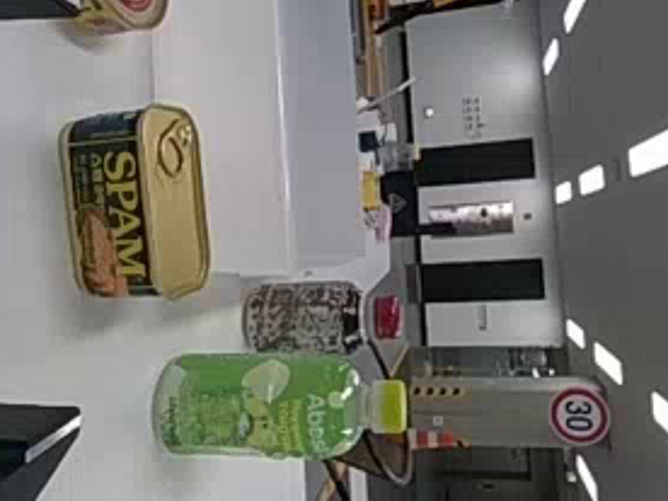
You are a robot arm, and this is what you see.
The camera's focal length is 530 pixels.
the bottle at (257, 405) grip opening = 6.0 cm
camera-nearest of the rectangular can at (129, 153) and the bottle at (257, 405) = the rectangular can
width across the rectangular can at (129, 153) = 7.1 cm
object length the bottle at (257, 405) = 15.8 cm
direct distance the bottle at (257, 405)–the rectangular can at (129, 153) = 16.6 cm
